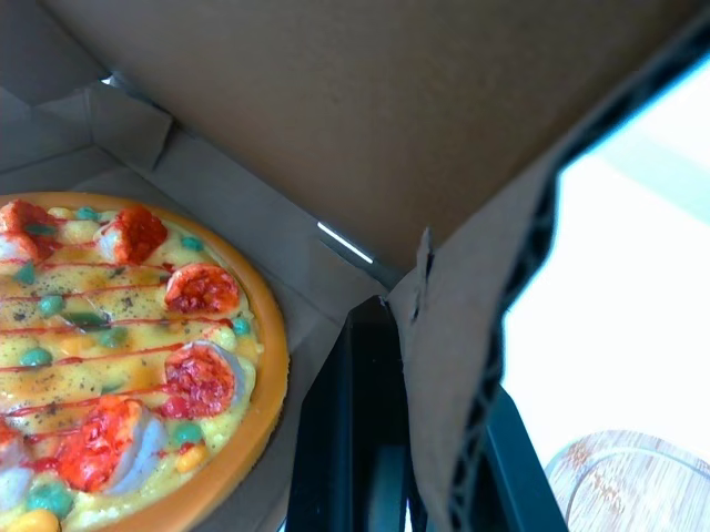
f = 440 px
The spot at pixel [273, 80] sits 8.8 cm from the camera.
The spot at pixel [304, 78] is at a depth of 8.0 cm.
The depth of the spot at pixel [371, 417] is 6.3 cm.
